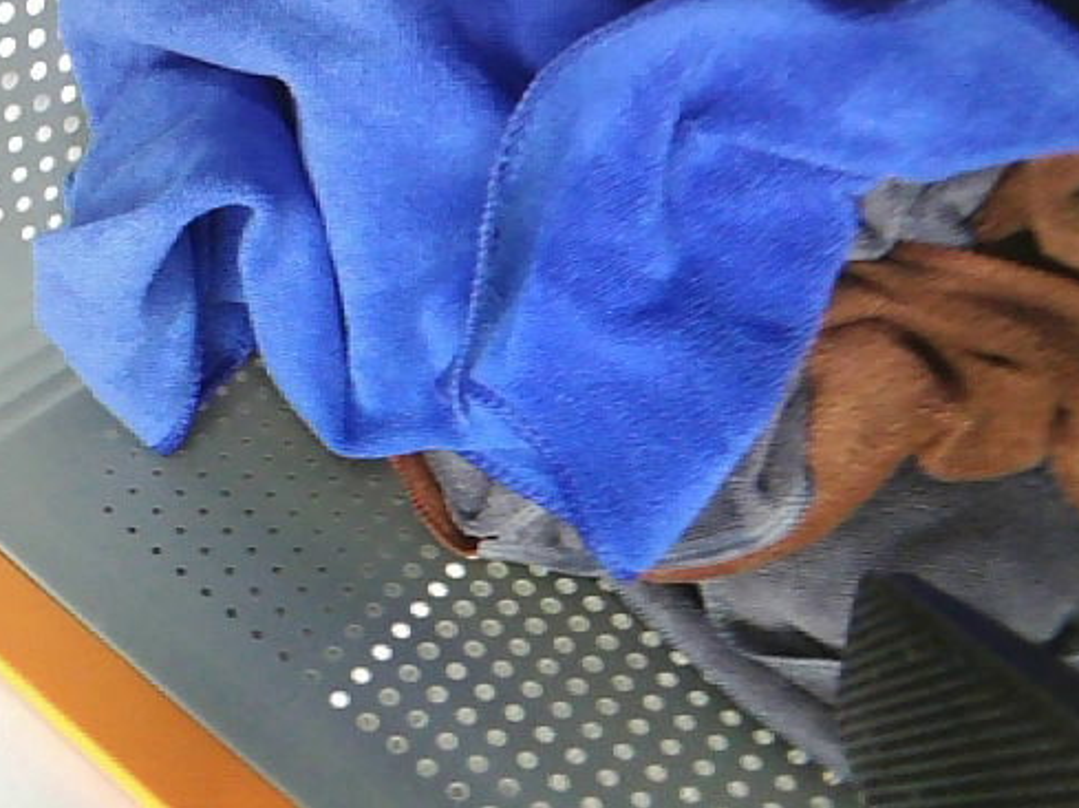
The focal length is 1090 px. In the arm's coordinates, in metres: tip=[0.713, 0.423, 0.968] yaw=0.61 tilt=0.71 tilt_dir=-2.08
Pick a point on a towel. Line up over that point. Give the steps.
Towel: pixel (638, 221)
Spot straight below the gripper: (913, 136)
Offset right in the picture ~ -0.054 m
Offset up in the picture ~ -0.035 m
Picture right, in the arm's axes = (cos(yaw), sin(yaw)) = (cos(0.61), sin(0.61)) = (0.820, 0.573)
Picture up, in the arm's axes = (-sin(yaw), cos(yaw)) = (-0.573, 0.820)
Move = offset right * picture right + offset up * picture up = -0.054 * (0.820, 0.573) + (-0.035) * (-0.573, 0.820) = (-0.024, -0.060) m
Goal = tip + move = (0.713, 0.423) + (-0.024, -0.060) = (0.689, 0.363) m
Length of the move = sqrt((-0.024)**2 + (-0.060)**2) = 0.065 m
Already lined up (within 0.02 m)? 0.065 >= 0.02, so no
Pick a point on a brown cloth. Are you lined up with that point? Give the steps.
Brown cloth: pixel (969, 365)
Spot straight below the gripper: (913, 136)
Offset right in the picture ~ 0.026 m
Offset up in the picture ~ -0.051 m
Picture right, in the arm's axes = (cos(yaw), sin(yaw)) = (cos(0.61), sin(0.61)) = (0.820, 0.573)
Picture up, in the arm's axes = (-sin(yaw), cos(yaw)) = (-0.573, 0.820)
Move = offset right * picture right + offset up * picture up = 0.026 * (0.820, 0.573) + (-0.051) * (-0.573, 0.820) = (0.051, -0.027) m
Goal = tip + move = (0.713, 0.423) + (0.051, -0.027) = (0.764, 0.396) m
Length of the move = sqrt(0.051**2 + (-0.027)**2) = 0.058 m
Lined up (within 0.02 m)? 0.058 >= 0.02, so no
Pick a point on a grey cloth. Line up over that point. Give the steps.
Grey cloth: pixel (771, 597)
Spot straight below the gripper: (913, 136)
Offset right in the picture ~ 0.005 m (measured parallel to the ground, though from here the point appears left of the landing spot)
Offset up in the picture ~ -0.128 m
Picture right, in the arm's axes = (cos(yaw), sin(yaw)) = (cos(0.61), sin(0.61)) = (0.820, 0.573)
Picture up, in the arm's axes = (-sin(yaw), cos(yaw)) = (-0.573, 0.820)
Move = offset right * picture right + offset up * picture up = 0.005 * (0.820, 0.573) + (-0.128) * (-0.573, 0.820) = (0.077, -0.102) m
Goal = tip + move = (0.713, 0.423) + (0.077, -0.102) = (0.790, 0.321) m
Length of the move = sqrt(0.077**2 + (-0.102)**2) = 0.128 m
Already lined up (within 0.02 m)? 0.128 >= 0.02, so no
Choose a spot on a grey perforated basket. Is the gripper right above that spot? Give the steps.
Grey perforated basket: pixel (374, 619)
Spot straight below the gripper: (913, 136)
Offset right in the picture ~ -0.093 m
Offset up in the picture ~ -0.162 m
Picture right, in the arm's axes = (cos(yaw), sin(yaw)) = (cos(0.61), sin(0.61)) = (0.820, 0.573)
Picture up, in the arm's axes = (-sin(yaw), cos(yaw)) = (-0.573, 0.820)
Move = offset right * picture right + offset up * picture up = -0.093 * (0.820, 0.573) + (-0.162) * (-0.573, 0.820) = (0.017, -0.186) m
Goal = tip + move = (0.713, 0.423) + (0.017, -0.186) = (0.730, 0.237) m
Length of the move = sqrt(0.017**2 + (-0.186)**2) = 0.187 m
Lined up (within 0.02 m)? 0.187 >= 0.02, so no
